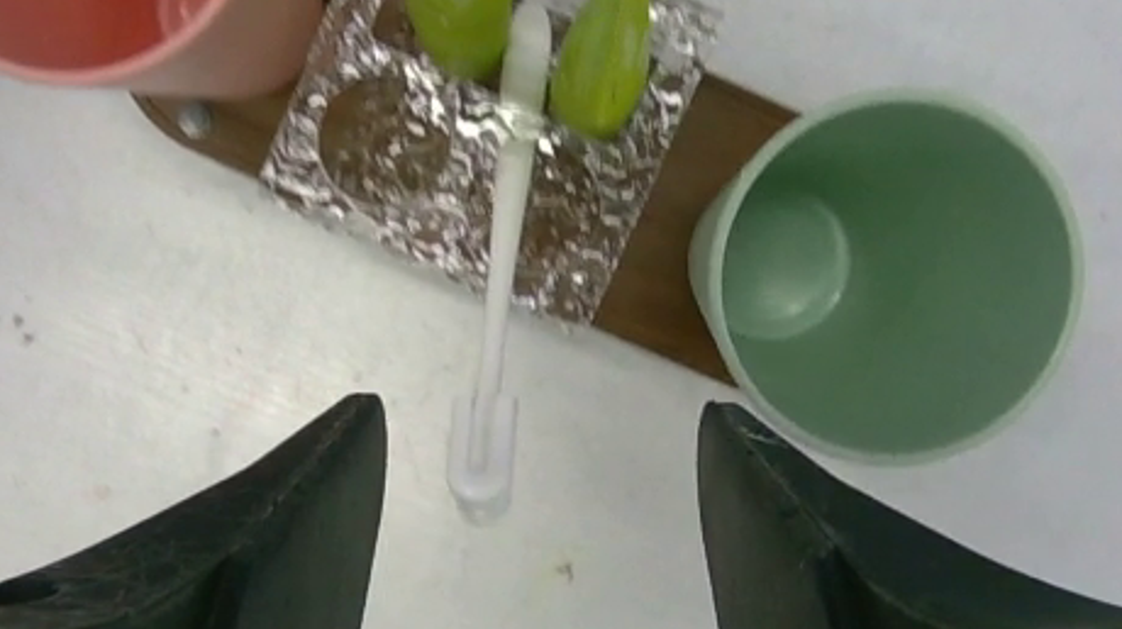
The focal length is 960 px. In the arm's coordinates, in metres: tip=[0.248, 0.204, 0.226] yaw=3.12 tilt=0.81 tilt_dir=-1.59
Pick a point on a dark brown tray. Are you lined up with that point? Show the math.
Dark brown tray: at (650, 310)
Spot straight below the gripper: (543, 316)
Offset right in the picture ≈ 0.039 m
Offset up in the picture ≈ 0.004 m
Picture right, in the arm's axes = (cos(yaw), sin(yaw)) = (cos(3.12), sin(3.12)) = (-1.000, 0.022)
Picture up, in the arm's axes = (-sin(yaw), cos(yaw)) = (-0.022, -1.000)
Move = offset right · picture right + offset up · picture up = 0.039 · (-1.000, 0.022) + 0.004 · (-0.022, -1.000) = (-0.039, -0.003) m
Goal = tip + move = (0.248, 0.204) + (-0.039, -0.003) = (0.209, 0.201) m
Length of the move = √((-0.039)² + (-0.003)²) = 0.039 m
Lined up (within 0.02 m)? 0.039 ≥ 0.02, so no
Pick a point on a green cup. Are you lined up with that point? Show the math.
Green cup: at (889, 262)
Spot straight below the gripper: (543, 316)
Offset right in the picture ≈ 0.115 m
Offset up in the picture ≈ 0.023 m
Picture right, in the arm's axes = (cos(yaw), sin(yaw)) = (cos(3.12), sin(3.12)) = (-1.000, 0.022)
Picture up, in the arm's axes = (-sin(yaw), cos(yaw)) = (-0.022, -1.000)
Move = offset right · picture right + offset up · picture up = 0.115 · (-1.000, 0.022) + 0.023 · (-0.022, -1.000) = (-0.116, -0.020) m
Goal = tip + move = (0.248, 0.204) + (-0.116, -0.020) = (0.132, 0.184) m
Length of the move = √((-0.116)² + (-0.020)²) = 0.118 m
Lined up (within 0.02 m)? 0.118 ≥ 0.02, so no
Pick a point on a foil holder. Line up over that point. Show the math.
Foil holder: at (384, 147)
Spot straight below the gripper: (543, 316)
Offset right in the picture ≈ -0.044 m
Offset up in the picture ≈ 0.054 m
Picture right, in the arm's axes = (cos(yaw), sin(yaw)) = (cos(3.12), sin(3.12)) = (-1.000, 0.022)
Picture up, in the arm's axes = (-sin(yaw), cos(yaw)) = (-0.022, -1.000)
Move = offset right · picture right + offset up · picture up = -0.044 · (-1.000, 0.022) + 0.054 · (-0.022, -1.000) = (0.043, -0.055) m
Goal = tip + move = (0.248, 0.204) + (0.043, -0.055) = (0.291, 0.149) m
Length of the move = √(0.043² + (-0.055)²) = 0.070 m
Lined up to begin with (within 0.02 m)? 0.070 ≥ 0.02, so no
